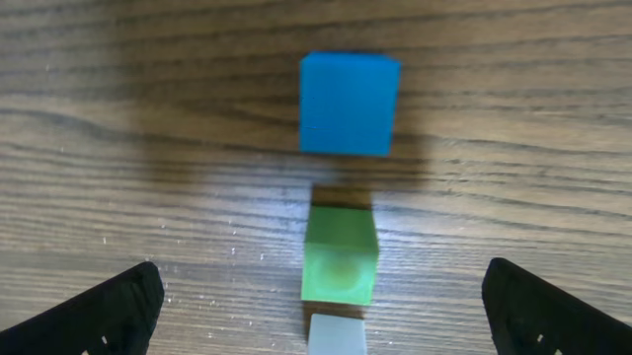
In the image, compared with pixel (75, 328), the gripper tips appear higher.
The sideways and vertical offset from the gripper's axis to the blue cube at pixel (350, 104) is 0.009 m right and 0.050 m up.
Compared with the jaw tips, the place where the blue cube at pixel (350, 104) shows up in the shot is higher.
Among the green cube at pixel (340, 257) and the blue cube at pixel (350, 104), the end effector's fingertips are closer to the green cube.
